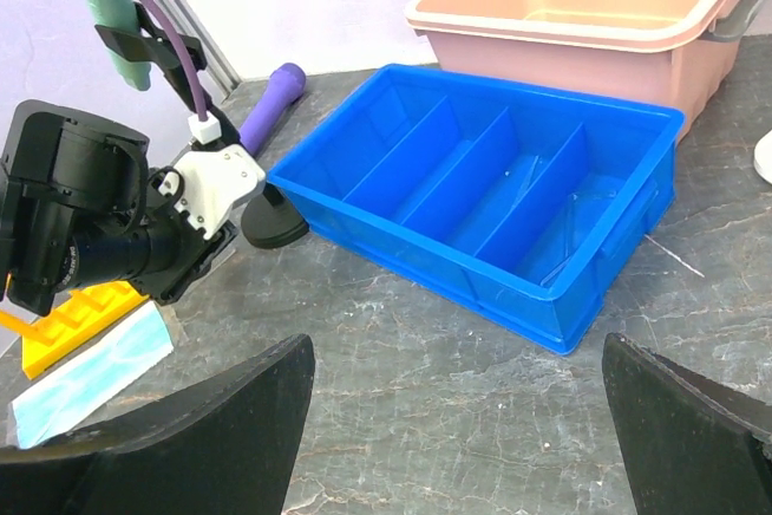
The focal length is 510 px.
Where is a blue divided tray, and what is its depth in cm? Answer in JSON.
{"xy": [488, 182], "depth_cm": 51.5}
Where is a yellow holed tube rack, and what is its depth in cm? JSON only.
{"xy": [98, 304], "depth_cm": 58.2}
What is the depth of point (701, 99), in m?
0.475
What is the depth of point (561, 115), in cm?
45.8
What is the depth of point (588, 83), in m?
0.434
